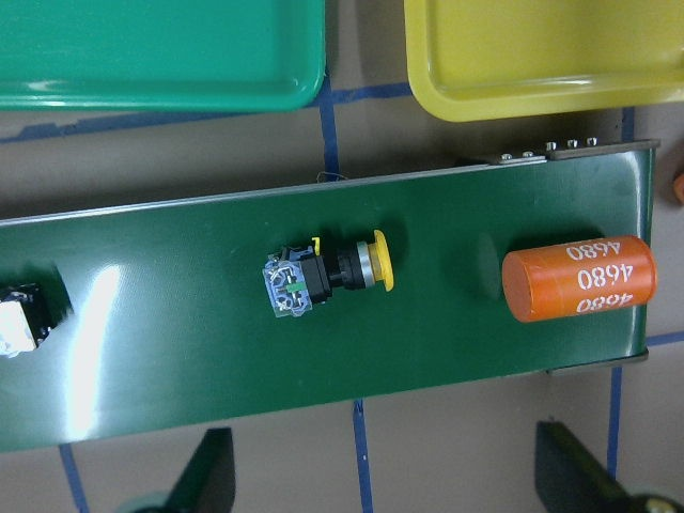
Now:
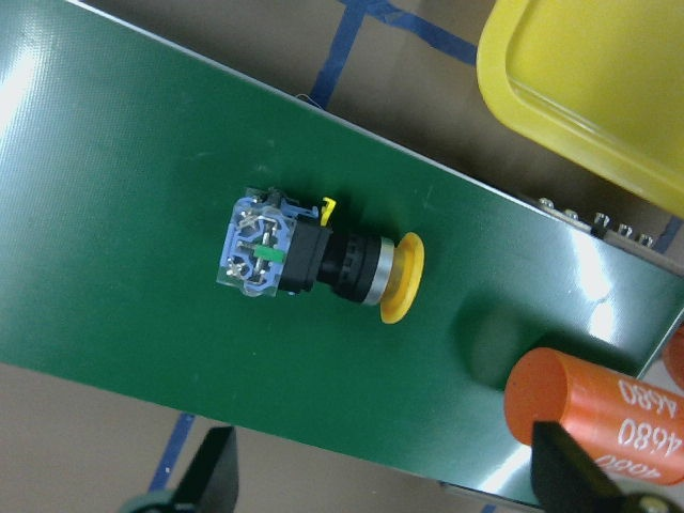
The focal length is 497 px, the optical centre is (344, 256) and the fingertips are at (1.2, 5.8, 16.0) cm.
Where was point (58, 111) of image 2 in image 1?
[148, 269]
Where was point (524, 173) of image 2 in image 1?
[493, 139]
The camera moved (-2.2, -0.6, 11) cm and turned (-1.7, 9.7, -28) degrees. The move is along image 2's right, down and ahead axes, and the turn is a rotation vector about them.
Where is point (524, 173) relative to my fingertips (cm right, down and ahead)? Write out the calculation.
In image 1: (493, 139)
Lens distortion: small
With the camera's turn undone = (493, 139) rotated by (1.7, -9.7, 28) degrees = (448, 190)
Parallax in x = 448 - 524 = -76 px
Pixels from centre = 448 - 344 = 104 px
Depth = (focal length * move right - pixels from centre * move ahead) / parallax = (497 * (-2.2) - 104 * 11) / (-76) = (-1093.4 - 1144) / (-76) = -2237.4 / (-76) = 29.4 cm
Right of the camera = (x - centre x) * depth / focal length = (524 - 344) * 29.4 / 497 = 10.6 cm
Down from the camera = (y - centre y) * depth / focal length = (173 - 256) * 29.4 / 497 = -4.9 cm
Offset = (right, down, depth) - fingertips = (10.6, -4.9, 29.4) - (1.2, 5.8, 16.0) = (9.4, -10.7, 13.4) cm
If I closed now, would that point be between the fingertips? no
